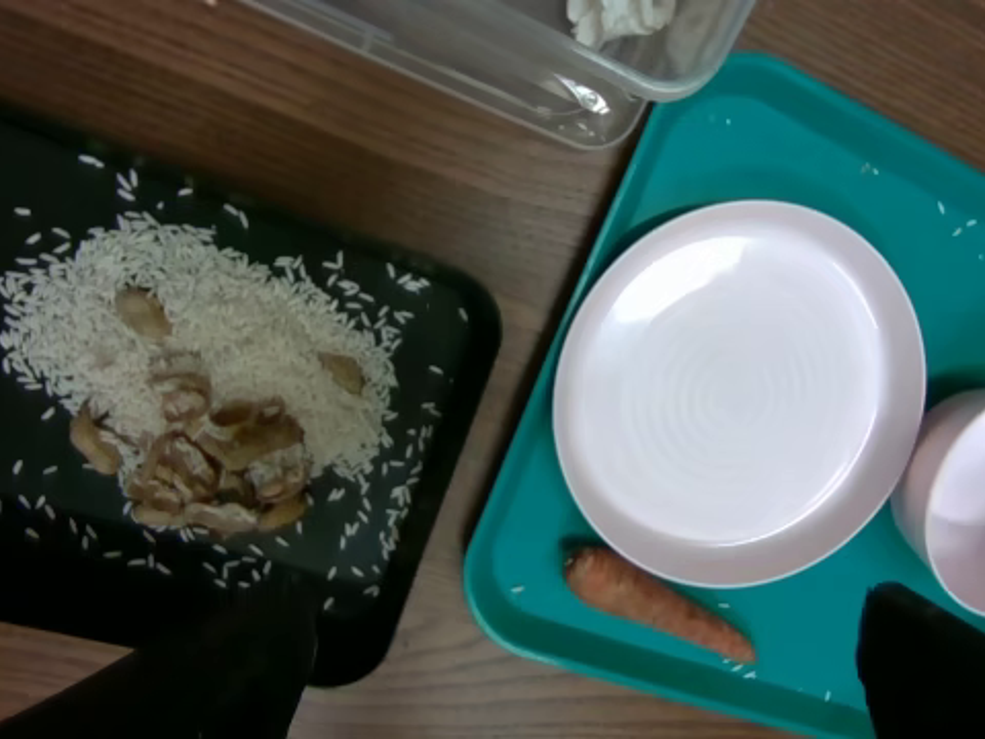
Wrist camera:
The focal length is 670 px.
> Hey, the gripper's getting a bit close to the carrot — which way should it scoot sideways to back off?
left
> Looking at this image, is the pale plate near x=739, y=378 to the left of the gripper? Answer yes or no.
no
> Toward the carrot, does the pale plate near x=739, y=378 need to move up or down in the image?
down
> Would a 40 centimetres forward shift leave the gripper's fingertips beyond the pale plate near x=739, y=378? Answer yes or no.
yes
